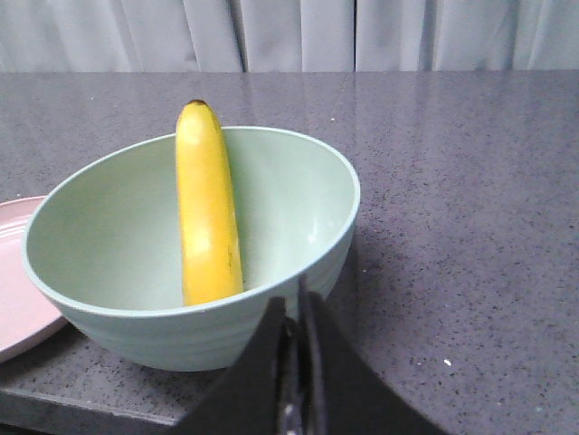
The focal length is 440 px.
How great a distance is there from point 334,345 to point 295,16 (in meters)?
0.718

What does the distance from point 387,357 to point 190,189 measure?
0.563 ft

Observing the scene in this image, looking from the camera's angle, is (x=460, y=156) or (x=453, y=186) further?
(x=460, y=156)

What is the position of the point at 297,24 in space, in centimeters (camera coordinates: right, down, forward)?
(1.7, -29.7, 72.8)

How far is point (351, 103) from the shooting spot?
0.630 meters

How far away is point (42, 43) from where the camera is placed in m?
0.845

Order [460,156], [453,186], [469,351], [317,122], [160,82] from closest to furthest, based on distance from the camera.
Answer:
[469,351] → [453,186] → [460,156] → [317,122] → [160,82]

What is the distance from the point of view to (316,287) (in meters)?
0.228

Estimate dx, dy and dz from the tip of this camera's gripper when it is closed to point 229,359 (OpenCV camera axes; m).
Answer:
(-0.033, 0.048, 0.117)

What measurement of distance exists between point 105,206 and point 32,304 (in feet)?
0.315

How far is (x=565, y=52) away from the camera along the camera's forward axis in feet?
2.183

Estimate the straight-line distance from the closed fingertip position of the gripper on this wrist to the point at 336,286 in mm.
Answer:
222

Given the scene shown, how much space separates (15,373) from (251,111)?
43.6cm

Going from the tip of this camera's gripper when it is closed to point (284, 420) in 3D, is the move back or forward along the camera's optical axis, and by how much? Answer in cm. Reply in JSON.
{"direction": "back", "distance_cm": 4.8}

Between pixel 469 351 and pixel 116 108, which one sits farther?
pixel 116 108

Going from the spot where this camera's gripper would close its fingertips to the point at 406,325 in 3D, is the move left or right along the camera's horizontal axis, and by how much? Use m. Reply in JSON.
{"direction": "right", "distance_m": 0.077}

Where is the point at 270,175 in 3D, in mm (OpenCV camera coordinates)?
(-13, -25, 356)

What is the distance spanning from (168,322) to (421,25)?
0.645 meters

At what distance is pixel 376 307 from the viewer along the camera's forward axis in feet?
1.034

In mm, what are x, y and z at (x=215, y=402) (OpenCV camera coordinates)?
(-11, 30, 69)

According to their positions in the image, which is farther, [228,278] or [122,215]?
[122,215]

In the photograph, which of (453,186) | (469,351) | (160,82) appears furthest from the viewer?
(160,82)

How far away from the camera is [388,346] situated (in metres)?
0.287

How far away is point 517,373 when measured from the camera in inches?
10.45

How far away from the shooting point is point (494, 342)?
0.934ft

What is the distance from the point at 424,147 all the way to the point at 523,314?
0.818ft

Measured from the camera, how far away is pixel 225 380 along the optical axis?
7.6cm
